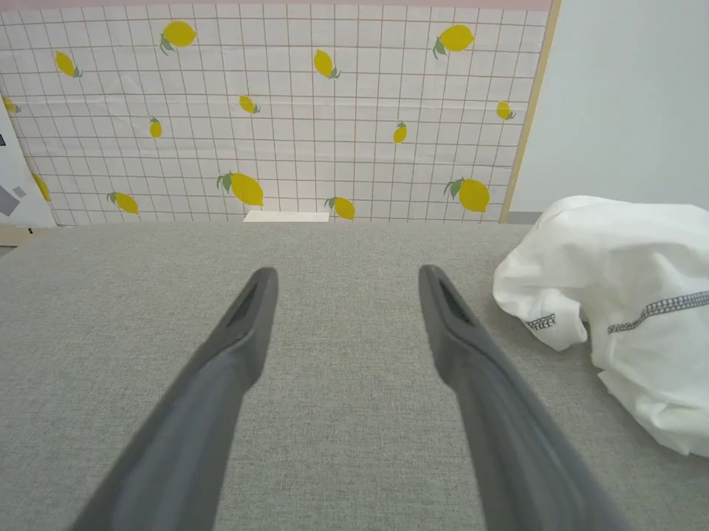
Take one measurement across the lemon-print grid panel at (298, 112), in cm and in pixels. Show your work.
Actual size ≈ 125.0 cm
Edges: (13, 115), (530, 110)
Size in pixels = sqrt((530 - 13)^2 + (115 - 110)^2) = 517 px
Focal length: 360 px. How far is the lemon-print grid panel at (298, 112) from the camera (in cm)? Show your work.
Depth = focal length * actual size / size in pixels = 360 * 125.0 / 517 = 87.0 cm
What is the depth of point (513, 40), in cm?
75.4
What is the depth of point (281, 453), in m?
0.195
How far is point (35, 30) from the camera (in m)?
0.775
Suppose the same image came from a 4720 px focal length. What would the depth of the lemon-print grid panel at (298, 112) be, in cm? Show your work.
Depth = focal length * actual size / size in pixels = 4720 * 125.0 / 517 = 1141.2 cm
